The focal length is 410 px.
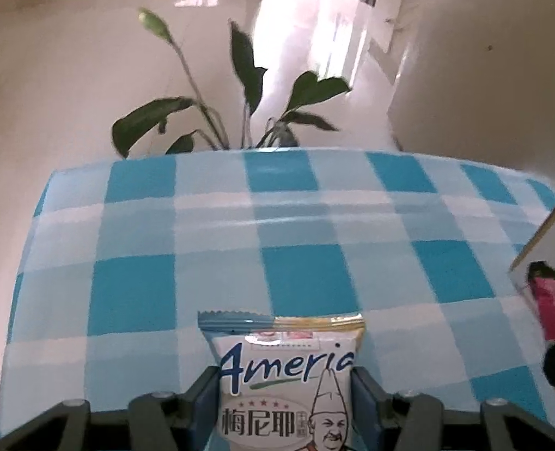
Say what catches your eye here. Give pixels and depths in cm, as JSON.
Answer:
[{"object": "white packet", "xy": [287, 404], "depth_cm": 13.1}, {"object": "checked cloth", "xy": [292, 240], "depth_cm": 27.7}]

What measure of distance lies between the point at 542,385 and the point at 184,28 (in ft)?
5.59

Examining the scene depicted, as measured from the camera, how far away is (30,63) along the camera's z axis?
3.895 feet

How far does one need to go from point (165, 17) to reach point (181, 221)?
1673 millimetres

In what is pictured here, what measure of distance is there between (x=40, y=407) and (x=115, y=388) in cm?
4.7

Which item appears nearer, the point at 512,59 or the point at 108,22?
the point at 512,59

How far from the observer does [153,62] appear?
1.22 metres

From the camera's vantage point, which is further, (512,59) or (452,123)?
(452,123)

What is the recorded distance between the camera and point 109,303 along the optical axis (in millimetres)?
228

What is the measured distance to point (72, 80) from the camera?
3.571ft

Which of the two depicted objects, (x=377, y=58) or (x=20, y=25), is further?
(x=20, y=25)

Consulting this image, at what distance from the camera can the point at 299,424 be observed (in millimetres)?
127

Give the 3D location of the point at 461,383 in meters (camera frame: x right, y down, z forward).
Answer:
(0.111, 0.092, 0.212)

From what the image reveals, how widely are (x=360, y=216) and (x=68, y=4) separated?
7.549 ft

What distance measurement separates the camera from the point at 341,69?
56.06 inches

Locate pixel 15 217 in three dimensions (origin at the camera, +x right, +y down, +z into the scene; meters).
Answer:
(-0.503, -0.033, 0.664)

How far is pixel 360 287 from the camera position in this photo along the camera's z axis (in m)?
0.26

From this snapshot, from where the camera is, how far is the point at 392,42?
4.012 ft
